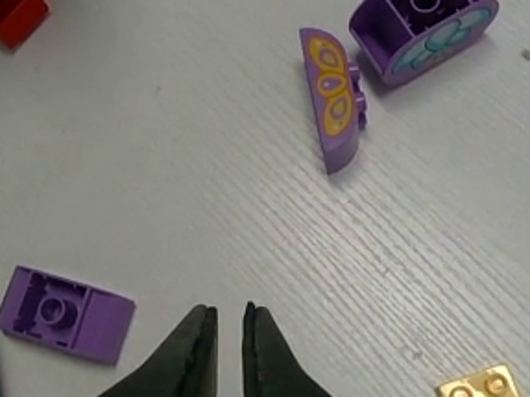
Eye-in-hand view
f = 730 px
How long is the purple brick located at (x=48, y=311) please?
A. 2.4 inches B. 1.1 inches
A
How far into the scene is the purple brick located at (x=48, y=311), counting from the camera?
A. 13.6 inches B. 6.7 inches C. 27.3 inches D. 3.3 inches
A
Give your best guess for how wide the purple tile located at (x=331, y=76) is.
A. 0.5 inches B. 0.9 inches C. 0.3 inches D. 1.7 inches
B
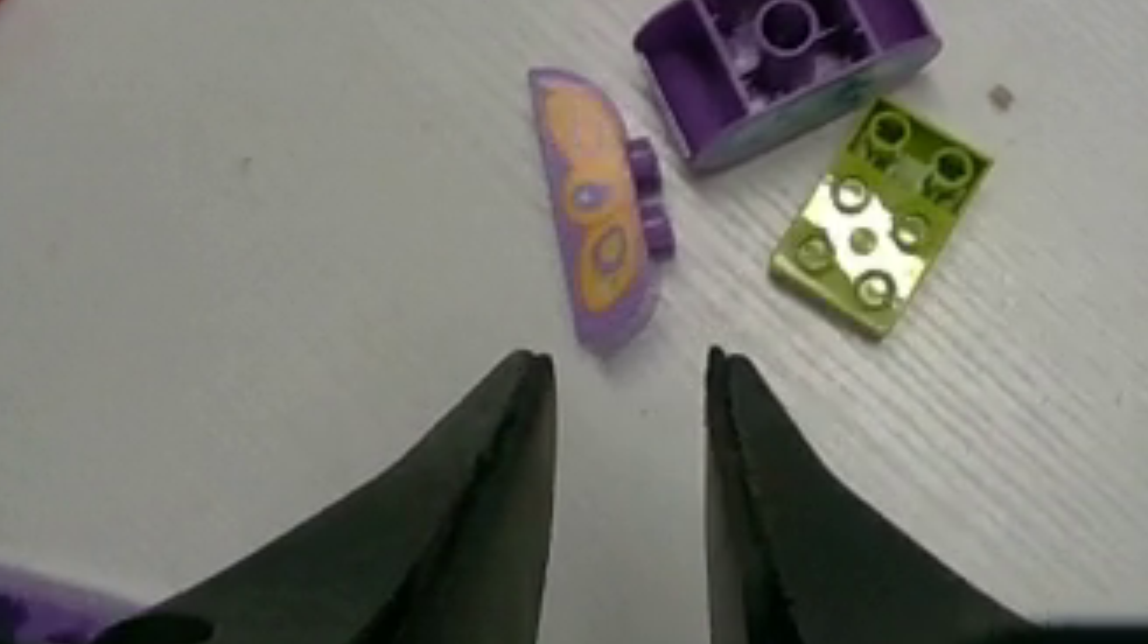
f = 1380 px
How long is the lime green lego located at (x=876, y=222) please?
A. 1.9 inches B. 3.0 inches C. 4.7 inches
A
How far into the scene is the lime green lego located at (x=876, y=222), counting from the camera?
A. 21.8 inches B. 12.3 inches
B
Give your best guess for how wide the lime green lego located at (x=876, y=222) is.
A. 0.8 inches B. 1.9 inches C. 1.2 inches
C
